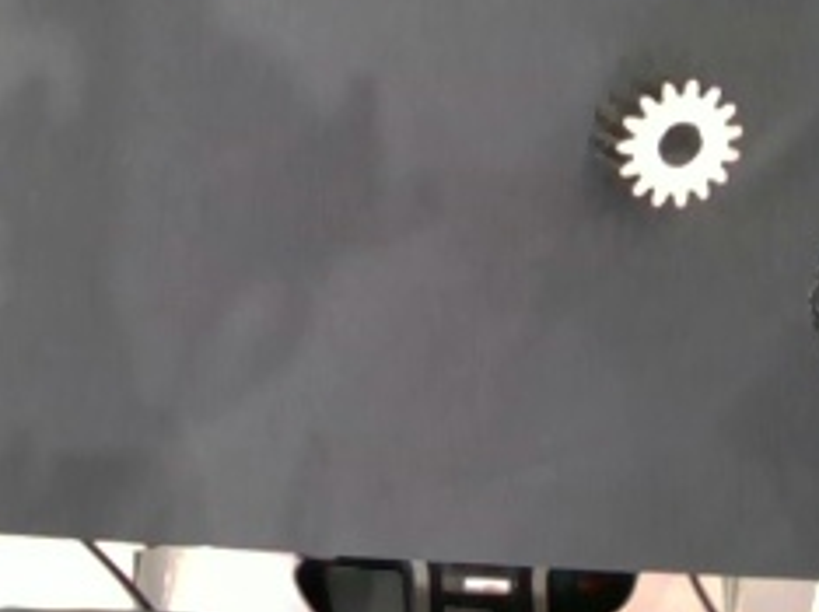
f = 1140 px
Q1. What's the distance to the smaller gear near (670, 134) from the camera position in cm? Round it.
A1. 38

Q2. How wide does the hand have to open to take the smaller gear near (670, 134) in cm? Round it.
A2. 4

